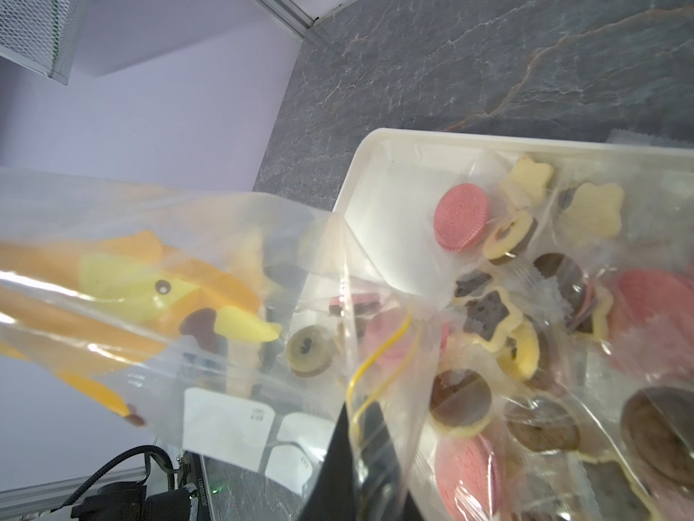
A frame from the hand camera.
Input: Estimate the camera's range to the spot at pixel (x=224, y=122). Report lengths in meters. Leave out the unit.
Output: 0.572
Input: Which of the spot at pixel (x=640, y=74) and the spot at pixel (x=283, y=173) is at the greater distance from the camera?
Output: spot at pixel (x=283, y=173)
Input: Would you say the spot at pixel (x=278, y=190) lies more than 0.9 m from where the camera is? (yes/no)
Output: No.
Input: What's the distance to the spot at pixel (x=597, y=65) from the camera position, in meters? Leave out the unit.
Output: 0.165
